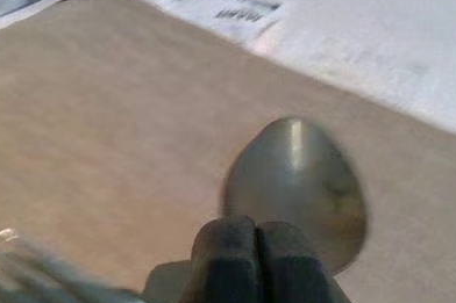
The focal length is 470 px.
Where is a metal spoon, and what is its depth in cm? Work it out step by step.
Location: (292, 178)
Endpoints: (241, 154), (365, 220)
Span in the image = sqrt((365 - 241)^2 + (220 - 154)^2) = 140 px
True span: about 4.8 cm
Depth = focal length * true span / span in the image = 470 * 4.8 / 140 = 16.1 cm
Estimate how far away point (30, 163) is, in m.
0.173
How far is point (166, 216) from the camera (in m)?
0.153
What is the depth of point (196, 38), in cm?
22.5
